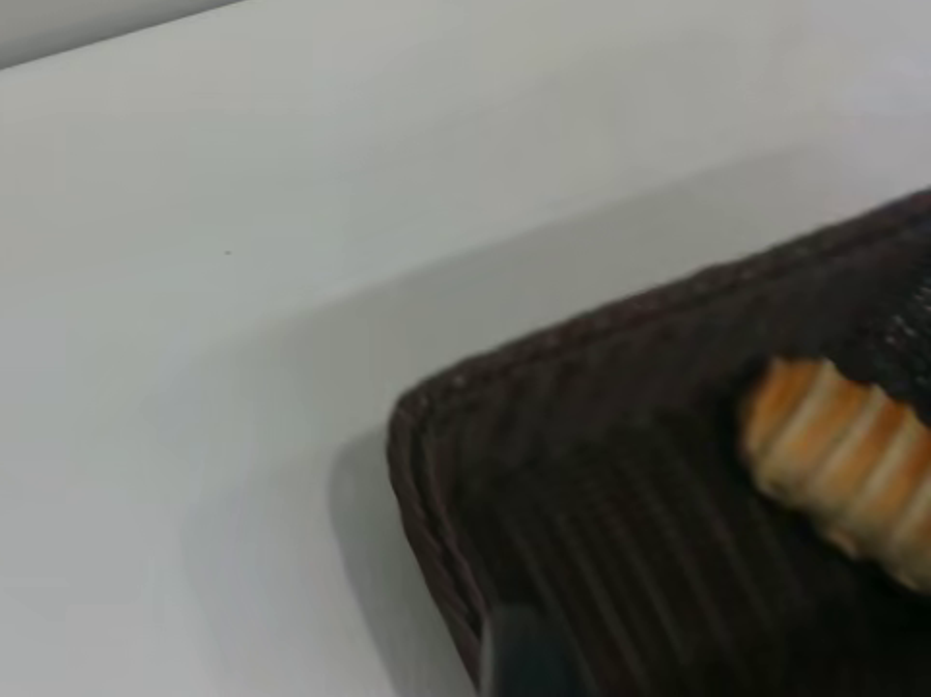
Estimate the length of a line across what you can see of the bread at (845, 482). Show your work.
Physical size ≈ 6.2 cm
Edges: (817, 530), (894, 401)
Size in the image = √((894 − 817)² + (530 − 401)²) = 150 px
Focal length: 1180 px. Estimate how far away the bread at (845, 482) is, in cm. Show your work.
Distance from the camera = focal length × physical size / size in the image = 1180 × 6.2 / 150 = 48.8 cm
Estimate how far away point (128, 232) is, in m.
0.542
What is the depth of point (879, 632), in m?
0.499
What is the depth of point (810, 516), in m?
0.504
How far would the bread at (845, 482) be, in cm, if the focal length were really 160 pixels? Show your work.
Distance from the camera = focal length × physical size / size in the image = 160 × 6.2 / 150 = 6.6 cm
